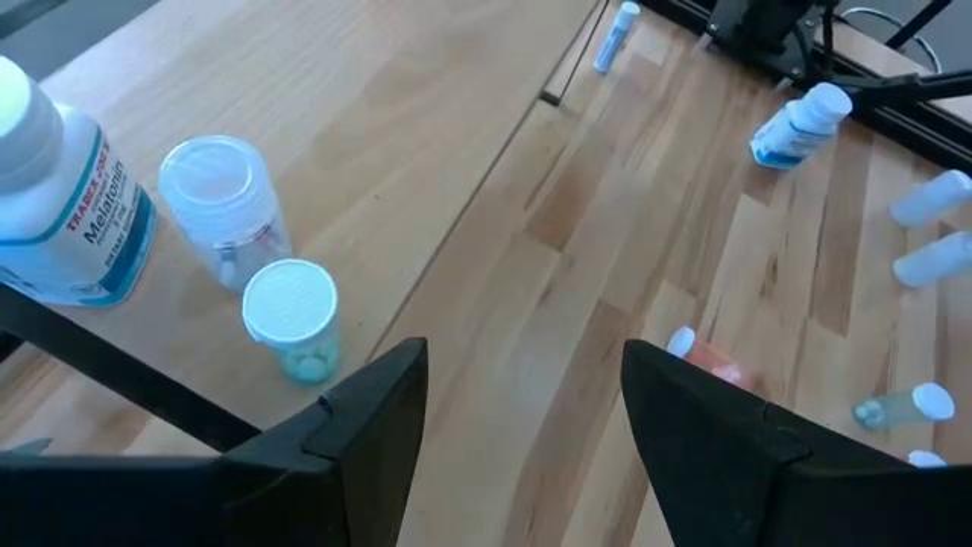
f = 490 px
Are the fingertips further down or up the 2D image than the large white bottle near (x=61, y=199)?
Down.
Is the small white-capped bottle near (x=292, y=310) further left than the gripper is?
Yes.
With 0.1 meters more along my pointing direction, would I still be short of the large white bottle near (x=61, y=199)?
No.
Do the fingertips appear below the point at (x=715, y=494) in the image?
No.
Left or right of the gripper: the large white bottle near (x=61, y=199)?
Left.
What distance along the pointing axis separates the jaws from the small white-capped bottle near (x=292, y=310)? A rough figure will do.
3 centimeters.
